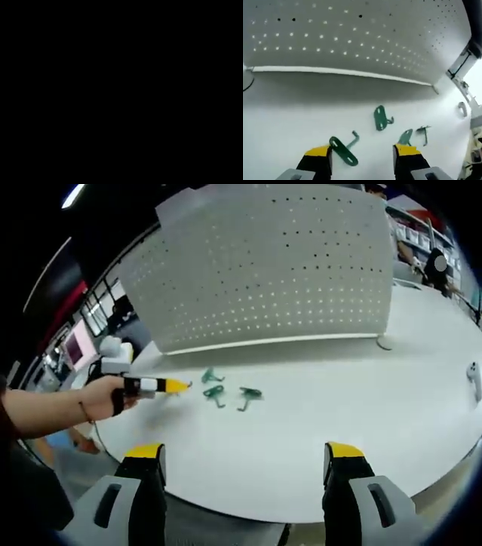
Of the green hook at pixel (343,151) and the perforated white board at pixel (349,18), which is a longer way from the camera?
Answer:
the perforated white board
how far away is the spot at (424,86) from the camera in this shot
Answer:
398 millimeters
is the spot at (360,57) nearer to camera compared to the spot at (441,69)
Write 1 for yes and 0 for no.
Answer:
1
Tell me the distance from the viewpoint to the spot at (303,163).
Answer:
63 millimeters
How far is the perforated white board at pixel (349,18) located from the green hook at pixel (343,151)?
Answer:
194 millimeters
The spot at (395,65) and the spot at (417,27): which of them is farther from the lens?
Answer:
the spot at (395,65)
